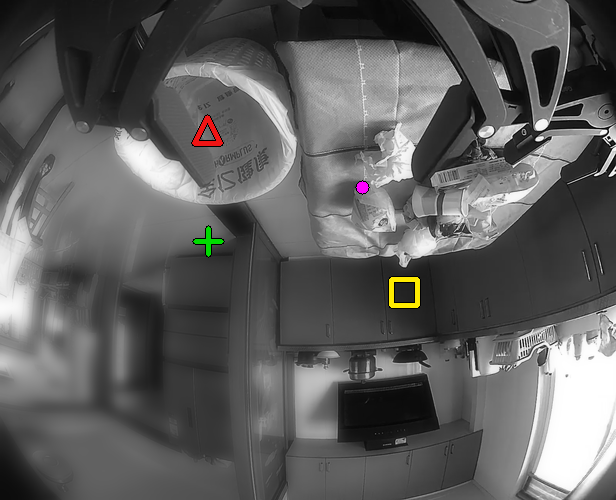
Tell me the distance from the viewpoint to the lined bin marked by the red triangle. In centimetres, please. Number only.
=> 40
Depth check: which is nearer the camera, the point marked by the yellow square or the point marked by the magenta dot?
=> point marked by the magenta dot
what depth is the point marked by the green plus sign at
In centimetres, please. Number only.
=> 173
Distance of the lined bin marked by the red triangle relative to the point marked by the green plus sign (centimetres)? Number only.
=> 146
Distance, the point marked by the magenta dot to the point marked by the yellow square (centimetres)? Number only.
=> 162
